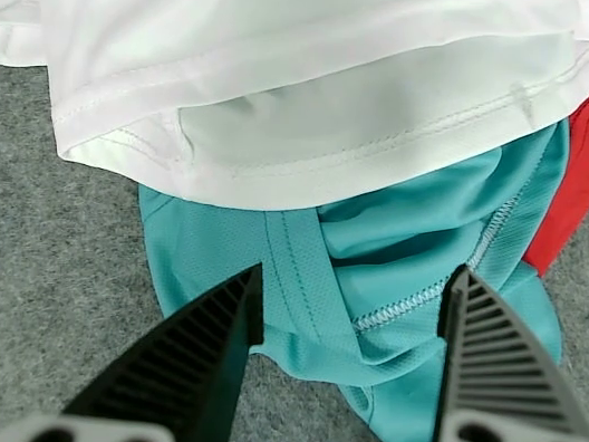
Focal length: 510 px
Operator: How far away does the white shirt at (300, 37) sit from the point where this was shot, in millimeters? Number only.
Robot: 158
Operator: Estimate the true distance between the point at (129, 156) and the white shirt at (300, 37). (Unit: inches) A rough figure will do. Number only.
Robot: 3
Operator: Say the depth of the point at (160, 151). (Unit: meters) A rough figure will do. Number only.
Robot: 0.17
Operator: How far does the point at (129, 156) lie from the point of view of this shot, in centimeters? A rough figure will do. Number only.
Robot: 18
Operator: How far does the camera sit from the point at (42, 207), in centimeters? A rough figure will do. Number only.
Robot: 19
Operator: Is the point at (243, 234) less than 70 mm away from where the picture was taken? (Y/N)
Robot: N
